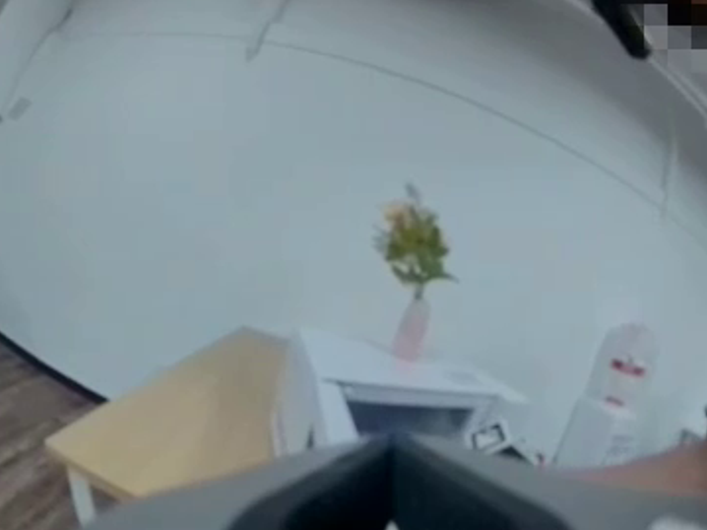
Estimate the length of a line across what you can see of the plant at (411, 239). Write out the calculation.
True span ≈ 17.5 cm
Edge pixels: (388, 205), (438, 278)
Span in pixels = √((438 − 388)² + (278 − 205)²) = 88 px
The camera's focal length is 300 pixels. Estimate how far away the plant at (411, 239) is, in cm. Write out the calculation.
Depth = focal length × true span ÷ span in pixels = 300 × 17.5 ÷ 88 = 59.7 cm
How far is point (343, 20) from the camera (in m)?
1.23
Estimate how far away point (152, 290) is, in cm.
120.3
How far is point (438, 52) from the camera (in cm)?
129.2
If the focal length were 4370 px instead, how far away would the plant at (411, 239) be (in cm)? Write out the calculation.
Depth = focal length × true span ÷ span in pixels = 4370 × 17.5 ÷ 88 = 869.0 cm
